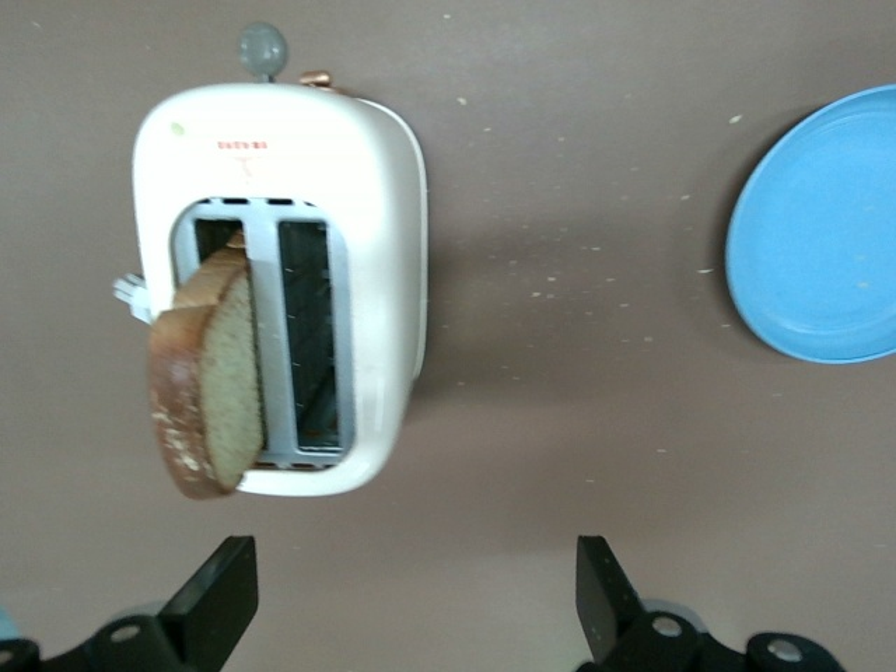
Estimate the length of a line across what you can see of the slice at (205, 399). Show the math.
Actual size ≈ 10.0 cm
Edges: (194, 275), (214, 495)
Size in the image = √((214 - 194)² + (495 - 275)²) = 221 px
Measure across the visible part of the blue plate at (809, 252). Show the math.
Actual size ≈ 18.2 cm
Edges: (811, 116), (811, 360)
Size in the image = 360 - 116 = 244 px
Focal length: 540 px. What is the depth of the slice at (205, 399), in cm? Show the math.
Distance = focal length · actual size / size in the image = 540 · 10.0 / 221 = 24.4 cm
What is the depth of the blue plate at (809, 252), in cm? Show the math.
Distance = focal length · actual size / size in the image = 540 · 18.2 / 244 = 40.3 cm
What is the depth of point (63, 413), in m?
0.483
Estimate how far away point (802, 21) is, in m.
0.366
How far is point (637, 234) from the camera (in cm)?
41.7
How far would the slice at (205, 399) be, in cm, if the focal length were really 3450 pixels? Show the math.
Distance = focal length · actual size / size in the image = 3450 · 10.0 / 221 = 156.1 cm
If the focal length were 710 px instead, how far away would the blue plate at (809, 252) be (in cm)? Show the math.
Distance = focal length · actual size / size in the image = 710 · 18.2 / 244 = 53.0 cm
